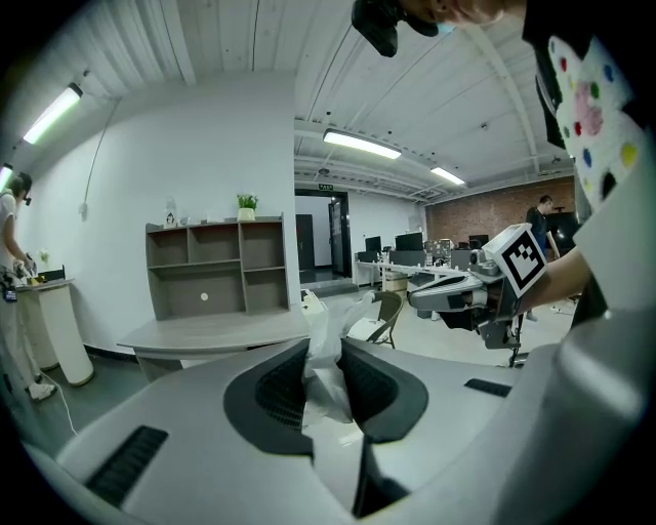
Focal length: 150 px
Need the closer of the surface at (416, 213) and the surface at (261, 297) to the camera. surface at (261, 297)
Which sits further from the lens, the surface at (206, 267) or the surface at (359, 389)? surface at (206, 267)
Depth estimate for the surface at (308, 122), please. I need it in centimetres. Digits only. 174.9
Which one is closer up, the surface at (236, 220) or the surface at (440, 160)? surface at (236, 220)
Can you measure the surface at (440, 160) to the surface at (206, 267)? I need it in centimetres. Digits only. 461.5
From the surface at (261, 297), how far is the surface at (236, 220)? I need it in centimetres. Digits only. 52.0
